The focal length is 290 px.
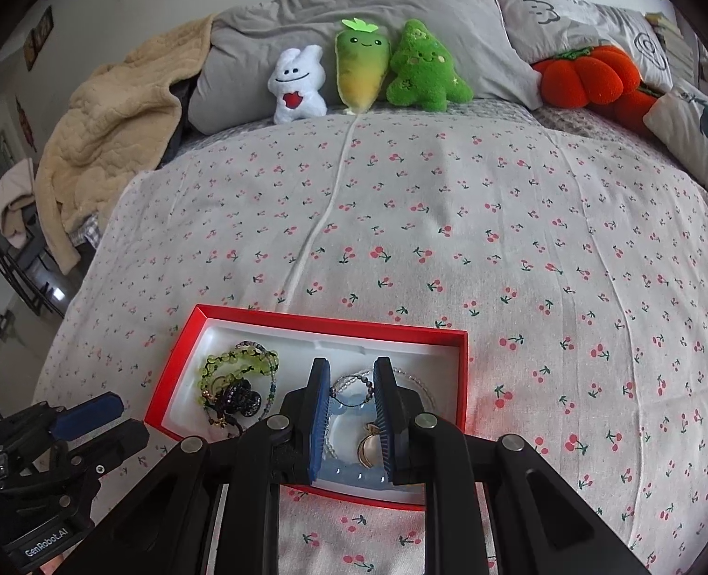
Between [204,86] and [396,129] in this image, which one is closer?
[396,129]

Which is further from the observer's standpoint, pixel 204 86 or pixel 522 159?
pixel 204 86

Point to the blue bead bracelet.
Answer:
(274,381)

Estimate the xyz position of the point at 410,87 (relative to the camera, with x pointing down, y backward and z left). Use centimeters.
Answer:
(-37.6, -43.5, -10.4)

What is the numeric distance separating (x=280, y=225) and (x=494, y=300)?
23.2 centimetres

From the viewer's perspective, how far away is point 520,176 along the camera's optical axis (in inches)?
10.87

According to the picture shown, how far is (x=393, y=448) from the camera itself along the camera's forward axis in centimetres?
7.0

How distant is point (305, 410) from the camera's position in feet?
0.274

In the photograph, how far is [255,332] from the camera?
181 millimetres

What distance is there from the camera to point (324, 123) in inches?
15.69

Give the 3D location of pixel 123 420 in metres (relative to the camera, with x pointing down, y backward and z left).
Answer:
(0.123, -0.182, 0.216)

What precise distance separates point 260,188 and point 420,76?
358 mm

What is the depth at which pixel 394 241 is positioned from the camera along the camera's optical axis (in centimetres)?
25.2

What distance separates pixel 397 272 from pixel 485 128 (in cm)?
26.3

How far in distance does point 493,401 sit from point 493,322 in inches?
2.36

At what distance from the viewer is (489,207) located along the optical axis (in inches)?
10.48

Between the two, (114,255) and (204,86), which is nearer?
(114,255)

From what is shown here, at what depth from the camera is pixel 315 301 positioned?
237 mm
